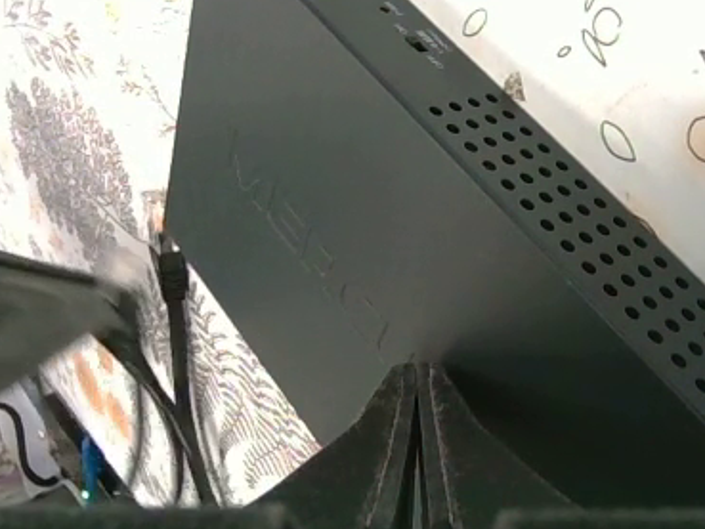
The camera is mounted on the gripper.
Compute the depth of the spot at (140, 65) in camera coordinates.
Options: 27.1 cm | 50.3 cm
27.1 cm

Estimate the distance between the camera and the spot at (140, 466).
Options: 43.4 cm | 162.2 cm | 67.3 cm | 104.5 cm
43.4 cm

Is the spot at (619, 142) out past 20 cm from the camera?
Options: No | Yes
No

Depth check: which is nearer the camera, the spot at (235, 178) or the spot at (377, 495)?
Options: the spot at (235, 178) | the spot at (377, 495)
the spot at (377, 495)

Where along the depth axis is the spot at (161, 461), counting from the camera?
Options: 39.7 cm | 82.7 cm | 19.1 cm
39.7 cm

please estimate depth for the spot at (302, 344)
Options: 28.9 cm | 44.9 cm | 18.5 cm | 69.9 cm
18.5 cm

